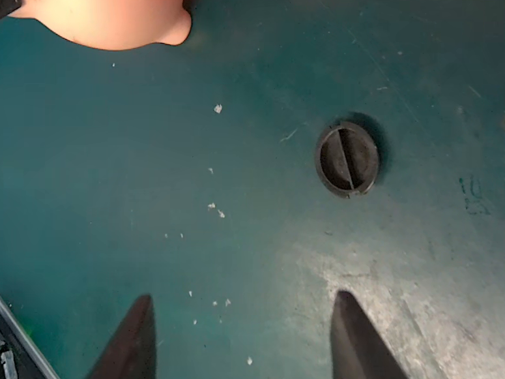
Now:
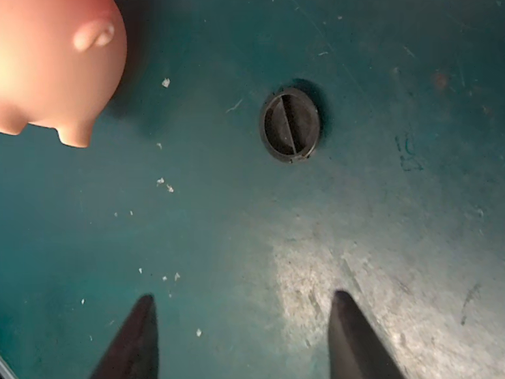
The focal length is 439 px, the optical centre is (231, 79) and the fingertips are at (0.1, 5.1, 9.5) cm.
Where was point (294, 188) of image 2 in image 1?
[351, 223]
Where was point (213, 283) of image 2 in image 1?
[264, 312]
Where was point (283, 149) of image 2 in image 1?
[339, 183]
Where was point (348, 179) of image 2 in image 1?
[408, 218]
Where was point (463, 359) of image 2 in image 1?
out of view
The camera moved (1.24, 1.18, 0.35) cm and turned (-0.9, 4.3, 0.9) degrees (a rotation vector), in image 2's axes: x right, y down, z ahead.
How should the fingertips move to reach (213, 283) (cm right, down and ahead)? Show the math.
Same point in image 1: (264, 312)
Lens distortion: small
With the camera's turn undone = (264, 312) rotated by (0.9, -4.3, -0.9) degrees = (234, 302)
Disparity in x = 234 − 213 = 21 px
Pixels from centre = 234 − 231 = 3 px
Depth = (focal length × move right − pixels from centre × move ahead) ÷ disparity = (439 × 1.24 − 3 × 0.35) ÷ 21 = (544.36 − 1.05) ÷ 21 = 543.31 ÷ 21 = 25.9 cm
Right of the camera ≈ -1.0 cm
Down from the camera ≈ 11.2 cm
Offset = (right, down, depth) − fingertips = (-1.0, 11.2, 25.9) − (0.1, 5.1, 9.5) = (-1.1, 6.1, 16.4) cm
Between the fingers? no
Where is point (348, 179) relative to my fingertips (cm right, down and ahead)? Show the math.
Same point in image 1: (408, 218)
Lens distortion: small, but non-square pixels can throw off triangulation
Depth ≈ 20.8 cm
Right of the camera ≈ 5.6 cm
Down from the camera ≈ 4.4 cm
Offset = (right, down, depth) − fingertips = (5.6, 4.4, 20.8) − (0.1, 5.1, 9.5) = (5.5, -0.7, 11.3) cm
Between the fingers? no
